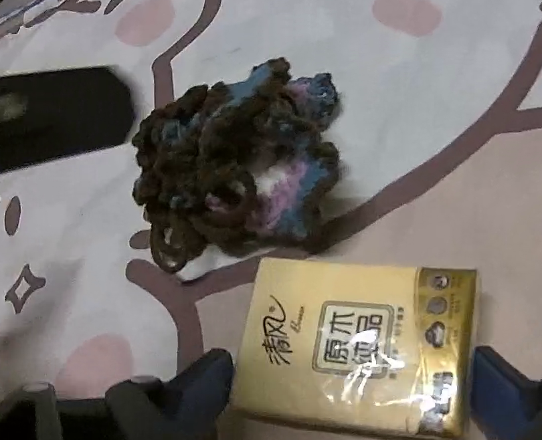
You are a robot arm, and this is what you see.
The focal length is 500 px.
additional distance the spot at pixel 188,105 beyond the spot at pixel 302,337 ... 41 millimetres
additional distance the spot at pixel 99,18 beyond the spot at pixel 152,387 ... 222 millimetres
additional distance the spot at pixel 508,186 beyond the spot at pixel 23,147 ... 86 millimetres
